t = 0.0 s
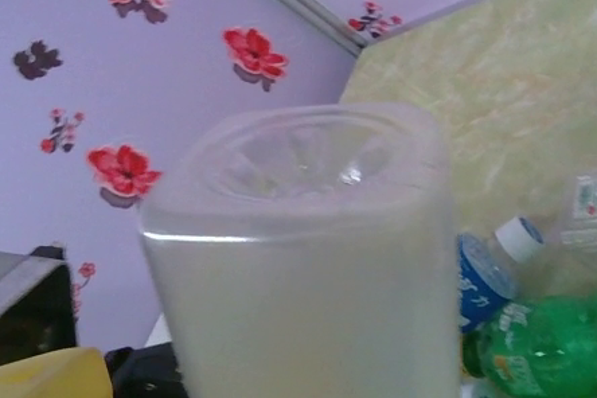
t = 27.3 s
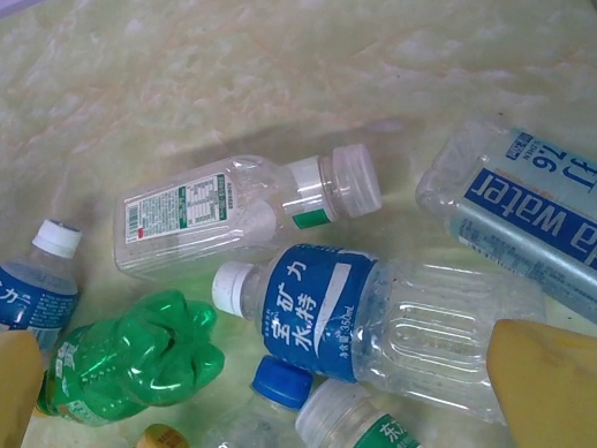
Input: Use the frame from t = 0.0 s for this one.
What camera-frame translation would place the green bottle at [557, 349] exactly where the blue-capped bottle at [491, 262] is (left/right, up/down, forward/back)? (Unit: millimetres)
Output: Left by 15 millimeters, then up by 31 millimeters, then forward by 87 millimeters
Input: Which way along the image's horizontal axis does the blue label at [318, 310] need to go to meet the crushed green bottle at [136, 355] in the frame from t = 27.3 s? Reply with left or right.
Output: Left
